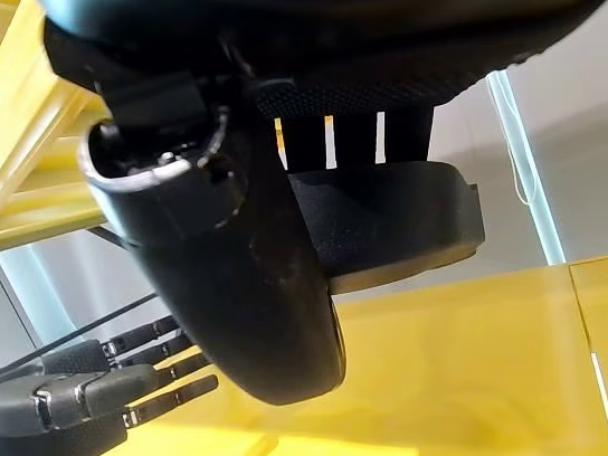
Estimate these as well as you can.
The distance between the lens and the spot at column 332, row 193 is 10.3 centimeters.
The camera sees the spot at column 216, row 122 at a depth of 5.5 centimeters.
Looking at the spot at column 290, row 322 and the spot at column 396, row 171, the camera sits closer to the spot at column 290, row 322.
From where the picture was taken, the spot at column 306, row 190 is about 10.4 centimeters away.
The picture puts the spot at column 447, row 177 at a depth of 10.9 centimeters.
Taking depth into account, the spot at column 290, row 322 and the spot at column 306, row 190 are 4.5 centimeters apart.
